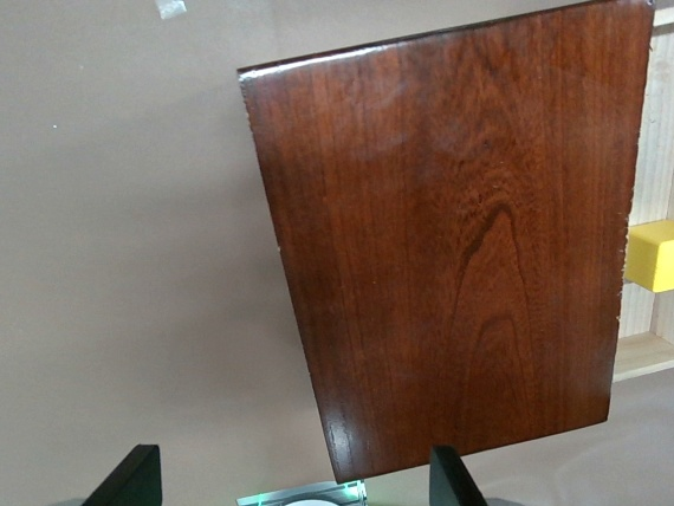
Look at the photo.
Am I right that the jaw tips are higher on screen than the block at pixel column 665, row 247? no
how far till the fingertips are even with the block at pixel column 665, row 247 24.2 cm
